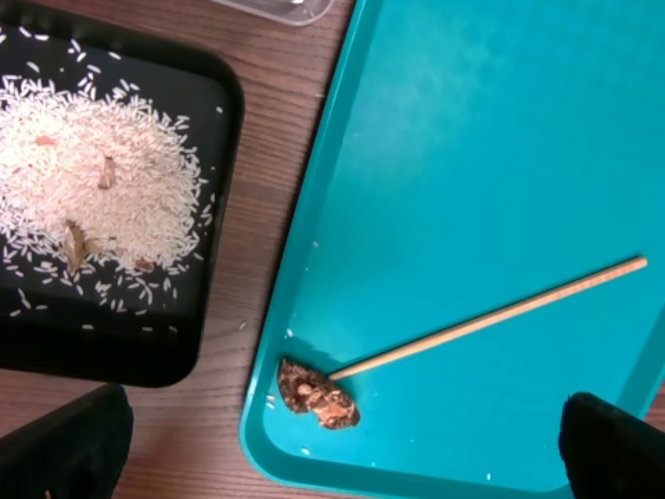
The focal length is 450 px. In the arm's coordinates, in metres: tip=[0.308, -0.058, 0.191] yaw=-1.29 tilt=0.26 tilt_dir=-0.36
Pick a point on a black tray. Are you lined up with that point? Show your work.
Black tray: pixel (39, 341)
Spot straight below the gripper: (298, 230)
Gap right in the picture ~ -0.158 m
Gap up in the picture ~ -0.067 m
Picture right, in the arm's axes = (cos(yaw), sin(yaw)) = (cos(-1.29), sin(-1.29)) = (0.277, -0.961)
Picture up, in the arm's axes = (-sin(yaw), cos(yaw)) = (0.961, 0.277)
Move = gap right * picture right + gap up * picture up = -0.158 * (0.277, -0.961) + (-0.067) * (0.961, 0.277) = (-0.108, 0.133) m
Target = tip + move = (0.308, -0.058) + (-0.108, 0.133) = (0.200, 0.075) m
Length of the move = sqrt((-0.108)**2 + 0.133**2) = 0.171 m
Lined up (within 0.02 m)? 0.171 >= 0.02, so no
